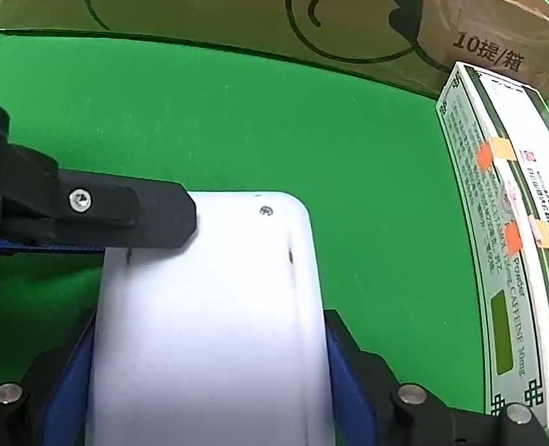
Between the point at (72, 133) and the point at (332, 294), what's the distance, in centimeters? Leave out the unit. 14.1
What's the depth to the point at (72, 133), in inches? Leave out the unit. 6.7
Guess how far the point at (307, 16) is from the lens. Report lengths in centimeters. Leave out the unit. 19.1
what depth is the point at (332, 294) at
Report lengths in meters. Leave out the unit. 0.141
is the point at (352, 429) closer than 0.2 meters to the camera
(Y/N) Y
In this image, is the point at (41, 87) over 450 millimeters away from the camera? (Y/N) N
